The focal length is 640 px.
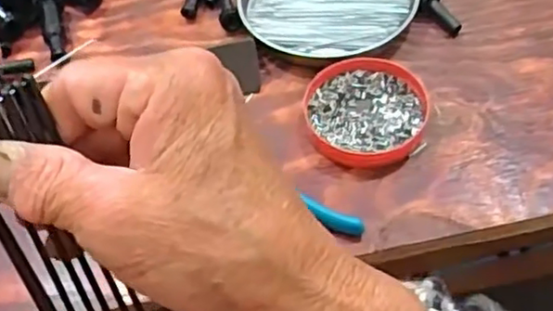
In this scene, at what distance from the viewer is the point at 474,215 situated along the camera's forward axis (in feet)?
1.301

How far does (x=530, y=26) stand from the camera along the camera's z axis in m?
0.486

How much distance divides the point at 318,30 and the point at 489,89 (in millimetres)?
131

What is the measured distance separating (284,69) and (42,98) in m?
0.288

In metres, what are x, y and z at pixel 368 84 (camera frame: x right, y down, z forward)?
(0.064, -0.050, 0.453)

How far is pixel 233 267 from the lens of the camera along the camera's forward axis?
18.0cm

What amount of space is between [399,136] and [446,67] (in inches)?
3.00

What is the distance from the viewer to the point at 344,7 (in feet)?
1.650

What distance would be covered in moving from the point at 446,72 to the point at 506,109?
1.89 inches

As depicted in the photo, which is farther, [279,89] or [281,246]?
[279,89]

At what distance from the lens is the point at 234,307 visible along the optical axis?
0.608 feet

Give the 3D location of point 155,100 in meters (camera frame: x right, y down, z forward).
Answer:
(-0.036, -0.016, 0.189)

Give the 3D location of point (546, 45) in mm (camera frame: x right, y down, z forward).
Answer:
(195, -80, 476)

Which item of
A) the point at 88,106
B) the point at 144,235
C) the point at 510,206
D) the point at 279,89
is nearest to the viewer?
the point at 144,235

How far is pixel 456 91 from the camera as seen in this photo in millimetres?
453

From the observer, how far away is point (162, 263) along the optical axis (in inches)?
7.08

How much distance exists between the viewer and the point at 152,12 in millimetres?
528

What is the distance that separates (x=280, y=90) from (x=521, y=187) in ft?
0.567

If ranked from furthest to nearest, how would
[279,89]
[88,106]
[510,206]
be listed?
[279,89] → [510,206] → [88,106]

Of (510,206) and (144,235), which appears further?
(510,206)

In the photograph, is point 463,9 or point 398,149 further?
point 463,9

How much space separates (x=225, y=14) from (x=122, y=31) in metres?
0.085

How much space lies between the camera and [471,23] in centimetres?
49.2
